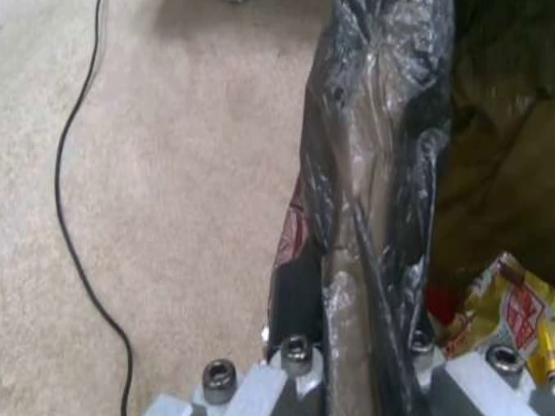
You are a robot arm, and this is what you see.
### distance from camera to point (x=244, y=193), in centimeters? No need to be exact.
Around 60 centimeters.

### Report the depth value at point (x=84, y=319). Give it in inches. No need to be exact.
The camera is 22 inches from point (x=84, y=319).

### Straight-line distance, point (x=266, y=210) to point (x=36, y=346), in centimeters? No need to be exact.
I'd say 34 centimeters.

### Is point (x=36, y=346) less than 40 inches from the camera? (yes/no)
yes

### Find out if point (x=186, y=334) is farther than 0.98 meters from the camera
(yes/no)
no

